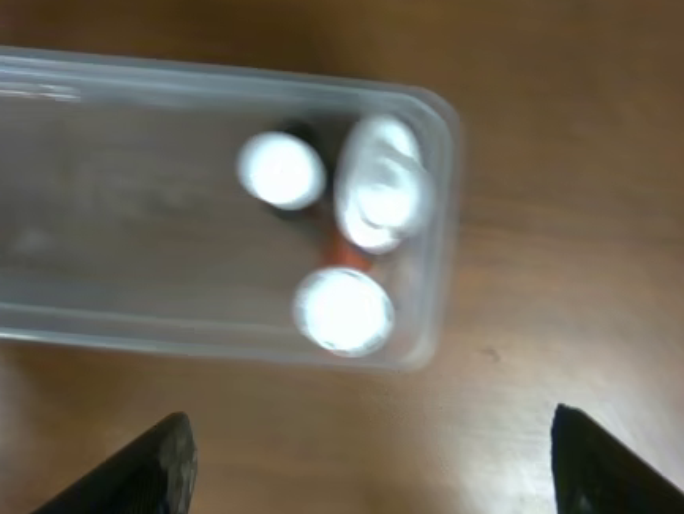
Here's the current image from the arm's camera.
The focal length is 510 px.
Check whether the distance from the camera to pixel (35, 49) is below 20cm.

No.

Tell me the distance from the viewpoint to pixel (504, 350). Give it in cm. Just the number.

35.6

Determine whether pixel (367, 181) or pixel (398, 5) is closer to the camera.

pixel (367, 181)

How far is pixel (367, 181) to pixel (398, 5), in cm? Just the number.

15.5

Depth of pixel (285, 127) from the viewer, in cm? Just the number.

33.0

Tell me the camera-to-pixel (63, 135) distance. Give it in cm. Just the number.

33.4

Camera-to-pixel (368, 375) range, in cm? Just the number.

36.1

